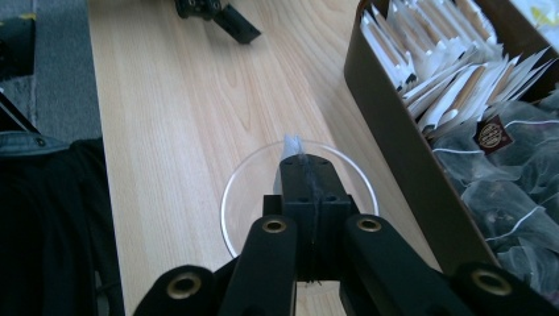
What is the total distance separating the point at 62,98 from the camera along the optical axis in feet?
3.369

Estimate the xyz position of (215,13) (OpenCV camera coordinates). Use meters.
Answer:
(-0.056, -0.126, 0.250)

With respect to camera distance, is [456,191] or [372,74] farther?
[372,74]

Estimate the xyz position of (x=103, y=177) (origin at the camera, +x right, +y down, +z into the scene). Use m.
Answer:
(-0.189, 0.021, 0.308)

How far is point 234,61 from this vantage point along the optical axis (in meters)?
0.278

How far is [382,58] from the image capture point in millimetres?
205

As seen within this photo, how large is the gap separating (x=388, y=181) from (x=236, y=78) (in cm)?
16.3

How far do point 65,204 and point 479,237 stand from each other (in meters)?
0.342

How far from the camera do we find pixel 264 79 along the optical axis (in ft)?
0.881

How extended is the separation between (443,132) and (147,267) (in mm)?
227

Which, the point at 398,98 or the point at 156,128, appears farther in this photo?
the point at 156,128

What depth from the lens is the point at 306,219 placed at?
0.083 meters

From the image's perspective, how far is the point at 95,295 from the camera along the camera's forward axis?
251 mm

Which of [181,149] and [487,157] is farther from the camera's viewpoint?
[181,149]

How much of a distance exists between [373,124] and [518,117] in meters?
0.091

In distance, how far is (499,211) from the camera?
155 mm

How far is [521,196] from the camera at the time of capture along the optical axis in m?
0.158
